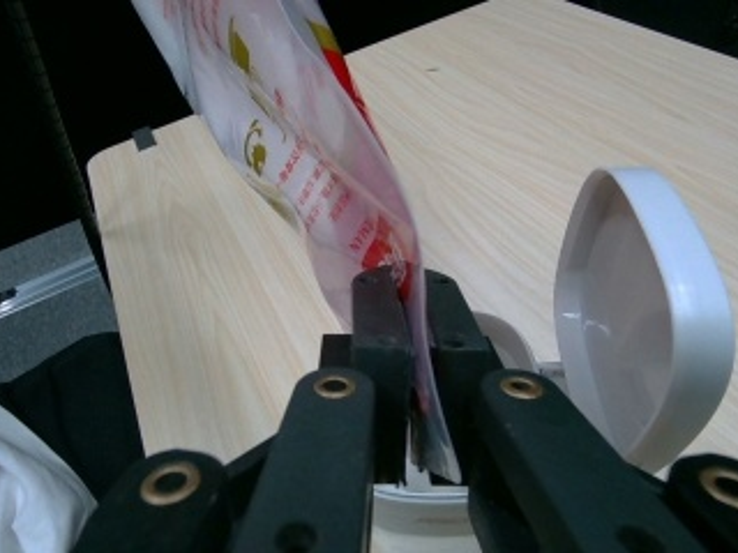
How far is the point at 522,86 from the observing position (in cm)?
50.0

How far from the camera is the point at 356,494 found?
0.053m

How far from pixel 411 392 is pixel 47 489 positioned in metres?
0.321

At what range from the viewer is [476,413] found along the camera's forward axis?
0.073 m

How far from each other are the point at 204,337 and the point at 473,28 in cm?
48.8

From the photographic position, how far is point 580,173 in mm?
401

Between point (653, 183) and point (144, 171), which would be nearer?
point (653, 183)

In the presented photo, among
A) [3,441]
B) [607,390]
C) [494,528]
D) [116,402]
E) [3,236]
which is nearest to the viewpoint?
[494,528]

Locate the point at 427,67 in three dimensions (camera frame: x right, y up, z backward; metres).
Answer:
(0.065, 0.230, -0.553)

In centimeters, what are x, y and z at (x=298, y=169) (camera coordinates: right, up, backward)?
(-2.2, 3.4, -15.6)

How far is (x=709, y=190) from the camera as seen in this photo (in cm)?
36.9

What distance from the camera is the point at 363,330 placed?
8.3 centimetres

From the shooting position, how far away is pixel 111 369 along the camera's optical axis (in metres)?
0.423

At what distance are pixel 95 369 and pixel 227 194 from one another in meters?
0.190

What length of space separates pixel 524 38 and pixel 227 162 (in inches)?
14.20

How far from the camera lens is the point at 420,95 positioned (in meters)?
0.518

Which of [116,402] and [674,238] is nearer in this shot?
[674,238]

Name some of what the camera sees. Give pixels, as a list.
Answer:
- thin film (328, 173)
